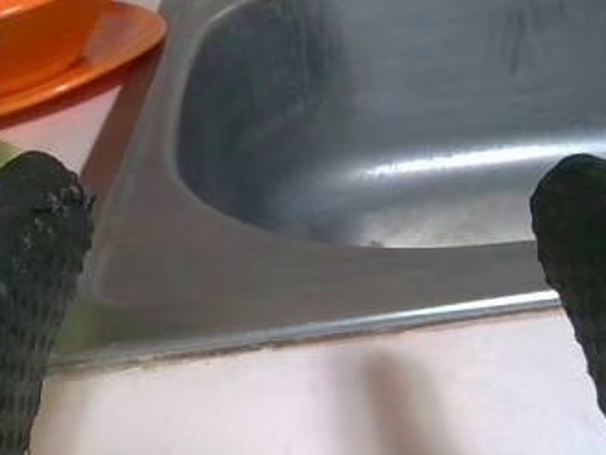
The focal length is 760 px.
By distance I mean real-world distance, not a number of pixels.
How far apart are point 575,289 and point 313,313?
0.375ft

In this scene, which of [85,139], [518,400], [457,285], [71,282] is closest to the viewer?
[71,282]

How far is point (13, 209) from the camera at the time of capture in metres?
0.080

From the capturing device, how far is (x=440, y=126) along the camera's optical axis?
588 millimetres

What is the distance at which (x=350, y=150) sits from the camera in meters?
0.584

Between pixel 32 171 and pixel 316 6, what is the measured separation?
464mm

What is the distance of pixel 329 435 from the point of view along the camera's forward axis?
17.0 centimetres

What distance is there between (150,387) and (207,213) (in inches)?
3.51

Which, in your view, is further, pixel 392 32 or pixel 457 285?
pixel 392 32

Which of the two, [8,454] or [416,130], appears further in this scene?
[416,130]

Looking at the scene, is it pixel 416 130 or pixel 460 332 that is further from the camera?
pixel 416 130

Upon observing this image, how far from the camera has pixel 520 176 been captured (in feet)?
1.925

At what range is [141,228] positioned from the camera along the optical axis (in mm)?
260

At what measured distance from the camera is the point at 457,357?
183 mm

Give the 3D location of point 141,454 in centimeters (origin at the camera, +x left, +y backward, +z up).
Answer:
(3.7, -17.3, -5.1)

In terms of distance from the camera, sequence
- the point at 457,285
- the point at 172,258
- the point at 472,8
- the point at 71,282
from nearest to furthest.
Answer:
the point at 71,282 < the point at 457,285 < the point at 172,258 < the point at 472,8

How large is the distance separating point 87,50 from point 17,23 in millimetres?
84

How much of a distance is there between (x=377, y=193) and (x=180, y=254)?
0.358 meters

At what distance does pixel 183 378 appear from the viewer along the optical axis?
19.1 centimetres

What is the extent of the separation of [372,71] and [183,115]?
0.233 m

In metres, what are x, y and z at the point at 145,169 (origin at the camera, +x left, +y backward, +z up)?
(0.065, -0.302, 0.024)

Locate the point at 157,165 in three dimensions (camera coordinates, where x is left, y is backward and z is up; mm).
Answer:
(60, -304, 26)

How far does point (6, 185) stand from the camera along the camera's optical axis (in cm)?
8.7
